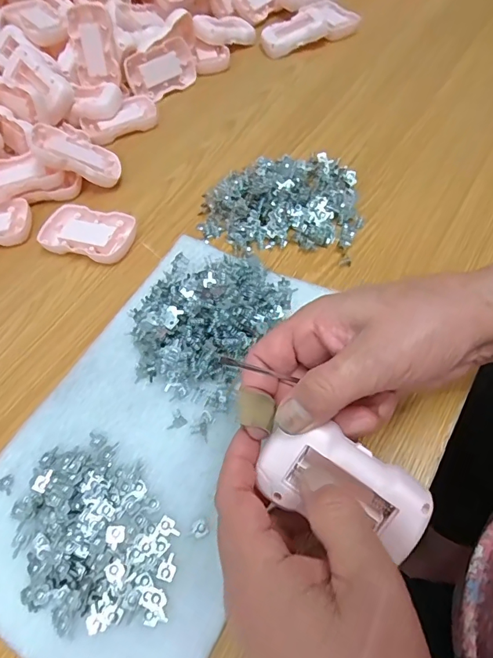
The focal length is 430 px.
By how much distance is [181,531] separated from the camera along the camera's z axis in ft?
0.867

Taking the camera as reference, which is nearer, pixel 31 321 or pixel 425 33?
pixel 31 321

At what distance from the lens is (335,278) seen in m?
0.376

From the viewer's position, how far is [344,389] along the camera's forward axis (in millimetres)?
200

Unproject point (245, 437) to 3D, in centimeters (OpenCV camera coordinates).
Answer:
(0.0, 5.8, 23.2)

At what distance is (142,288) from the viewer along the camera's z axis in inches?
14.61

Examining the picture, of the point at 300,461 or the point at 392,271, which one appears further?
the point at 392,271

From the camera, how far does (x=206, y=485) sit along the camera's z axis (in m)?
0.278

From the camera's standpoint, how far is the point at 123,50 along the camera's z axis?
532 millimetres

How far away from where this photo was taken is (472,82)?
0.560 metres

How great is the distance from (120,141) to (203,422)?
375mm

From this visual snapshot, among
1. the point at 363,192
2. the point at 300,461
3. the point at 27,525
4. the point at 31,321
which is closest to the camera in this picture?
the point at 300,461

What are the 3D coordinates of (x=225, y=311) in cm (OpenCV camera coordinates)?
(-1.5, -1.3, 31.5)

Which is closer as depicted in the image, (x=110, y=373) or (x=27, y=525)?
(x=27, y=525)

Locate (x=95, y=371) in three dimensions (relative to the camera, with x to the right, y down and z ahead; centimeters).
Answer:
(-11.6, 3.3, 33.2)

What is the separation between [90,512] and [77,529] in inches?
0.45

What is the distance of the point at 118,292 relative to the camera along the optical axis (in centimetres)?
38.2

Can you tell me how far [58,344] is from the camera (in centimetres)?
35.7

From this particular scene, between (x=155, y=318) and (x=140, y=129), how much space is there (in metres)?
0.306

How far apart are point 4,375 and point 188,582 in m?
0.218

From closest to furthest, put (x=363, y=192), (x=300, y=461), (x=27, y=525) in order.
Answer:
(x=300, y=461) < (x=27, y=525) < (x=363, y=192)

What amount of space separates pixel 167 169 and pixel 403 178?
10.01 inches

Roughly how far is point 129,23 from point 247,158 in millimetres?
269
